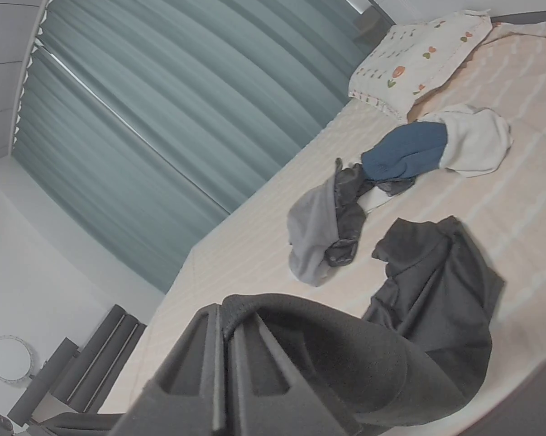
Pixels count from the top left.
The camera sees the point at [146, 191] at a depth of 188 centimeters.
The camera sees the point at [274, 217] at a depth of 97 centimeters.
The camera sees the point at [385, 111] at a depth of 74 centimeters.
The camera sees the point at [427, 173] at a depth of 45 centimeters.
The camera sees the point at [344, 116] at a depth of 106 centimeters.
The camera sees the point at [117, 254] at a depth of 244 centimeters.
